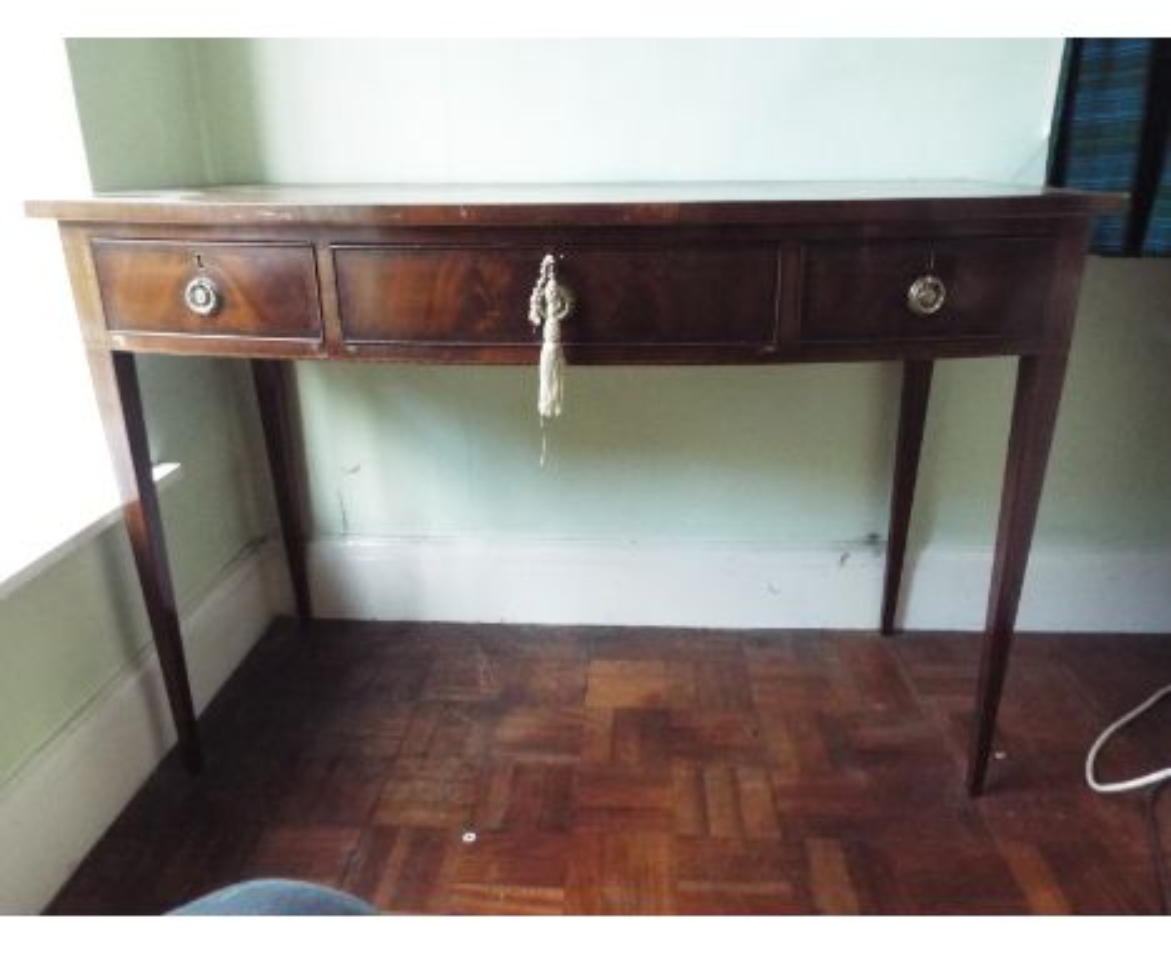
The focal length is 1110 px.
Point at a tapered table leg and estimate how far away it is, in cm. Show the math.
Pixel: (1014, 539)
Endpoints: (974, 794), (1044, 359)
Size in pixels = √((1044 − 974)² + (794 − 359)²) = 441 px
Real size ≈ 53.8 cm
Depth = focal length × real size / size in pixels = 1110 × 53.8 / 441 = 135.4 cm
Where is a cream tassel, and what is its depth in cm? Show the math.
Pixel: (551, 349)
Endpoints: (544, 464), (549, 256)
Size in pixels = √((549 − 544)² + (464 − 256)²) = 208 px
Real size ≈ 22.8 cm
Depth = focal length × real size / size in pixels = 1110 × 22.8 / 208 = 121.7 cm
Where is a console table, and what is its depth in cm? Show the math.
Pixel: (621, 311)
Endpoints: (81, 311), (1072, 319)
Size in pixels = √((1072 − 81)² + (319 − 311)²) = 991 px
Real size ≈ 110.0 cm
Depth = focal length × real size / size in pixels = 1110 × 110.0 / 991 = 123.2 cm
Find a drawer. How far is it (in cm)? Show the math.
Pixel: (594, 281)
Endpoints: (339, 296), (774, 296)
Size in pixels = 774 − 339 = 435 px
Real size ≈ 48.1 cm
Depth = focal length × real size / size in pixels = 1110 × 48.1 / 435 = 122.7 cm
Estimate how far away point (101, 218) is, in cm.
124.9
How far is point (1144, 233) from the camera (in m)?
1.506
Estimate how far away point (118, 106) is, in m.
1.545
